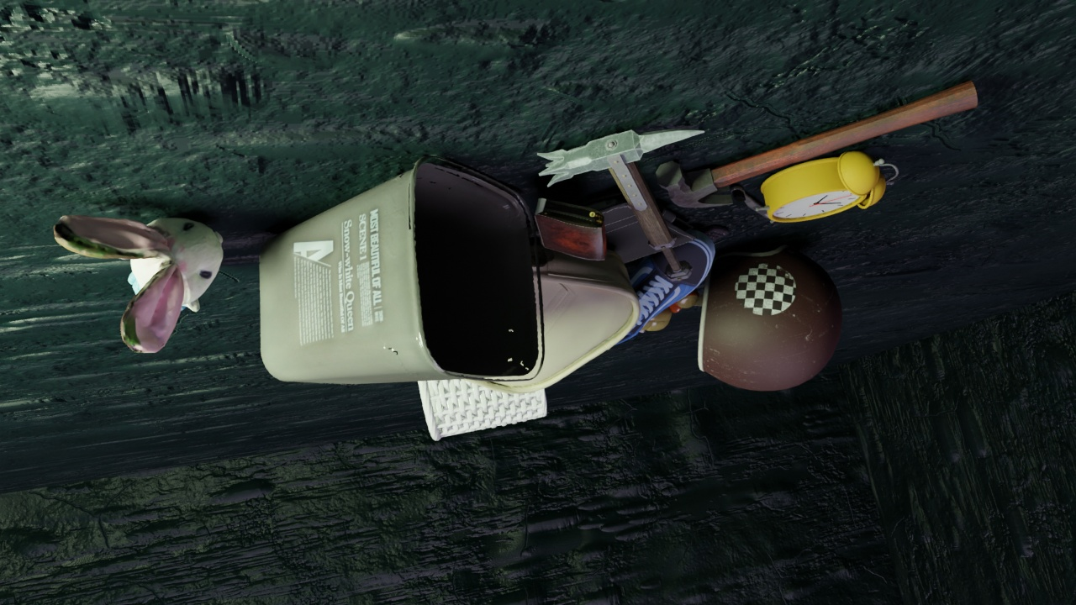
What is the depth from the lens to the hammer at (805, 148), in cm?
78.3
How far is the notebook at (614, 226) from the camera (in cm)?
93.9
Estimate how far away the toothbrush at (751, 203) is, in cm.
95.7
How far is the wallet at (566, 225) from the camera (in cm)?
80.2
